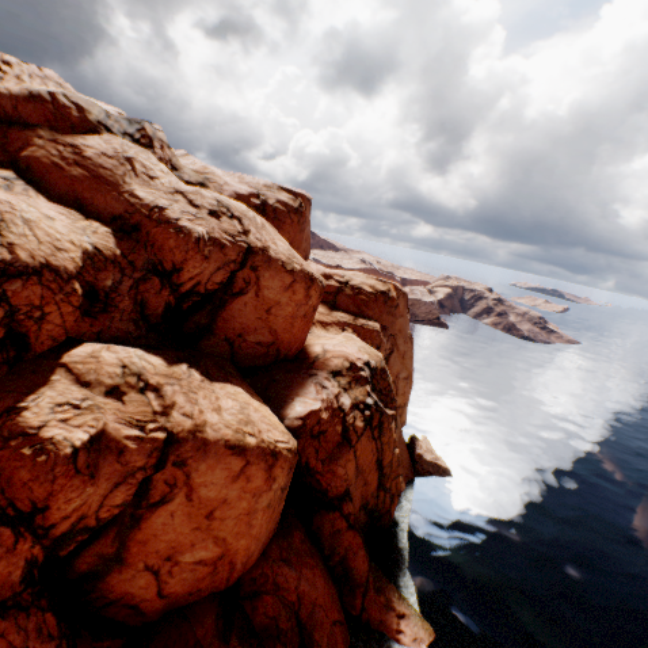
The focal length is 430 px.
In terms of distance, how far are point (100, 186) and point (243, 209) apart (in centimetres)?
1083

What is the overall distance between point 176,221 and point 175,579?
21.5 metres

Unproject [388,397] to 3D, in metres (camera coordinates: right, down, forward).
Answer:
(5.67, 6.65, 39.07)

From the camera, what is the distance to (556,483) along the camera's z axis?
55944 mm

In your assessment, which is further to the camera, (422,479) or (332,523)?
(422,479)

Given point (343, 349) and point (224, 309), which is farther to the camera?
point (343, 349)

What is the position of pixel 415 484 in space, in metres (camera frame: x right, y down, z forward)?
(10.12, 18.01, 48.78)

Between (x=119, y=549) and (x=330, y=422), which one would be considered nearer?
(x=119, y=549)

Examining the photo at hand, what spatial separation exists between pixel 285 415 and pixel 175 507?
9.82 metres

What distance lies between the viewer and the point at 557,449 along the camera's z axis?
65.7 metres

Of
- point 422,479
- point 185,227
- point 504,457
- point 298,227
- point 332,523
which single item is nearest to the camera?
point 185,227

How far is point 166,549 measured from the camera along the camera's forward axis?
22037 millimetres

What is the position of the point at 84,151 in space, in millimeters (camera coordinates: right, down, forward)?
(-16033, -11527, 28367)

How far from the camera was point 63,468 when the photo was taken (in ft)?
57.7

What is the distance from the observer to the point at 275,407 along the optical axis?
3091 centimetres

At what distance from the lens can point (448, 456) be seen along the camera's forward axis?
56647mm

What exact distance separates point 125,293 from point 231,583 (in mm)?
18446

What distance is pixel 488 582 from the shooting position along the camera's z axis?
37.1m

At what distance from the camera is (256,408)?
26.9 m

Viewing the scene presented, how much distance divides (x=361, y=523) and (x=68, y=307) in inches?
1113

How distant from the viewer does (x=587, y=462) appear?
208 ft

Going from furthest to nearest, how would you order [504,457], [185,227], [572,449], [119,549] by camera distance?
[572,449]
[504,457]
[185,227]
[119,549]

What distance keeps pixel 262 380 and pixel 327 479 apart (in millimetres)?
8841
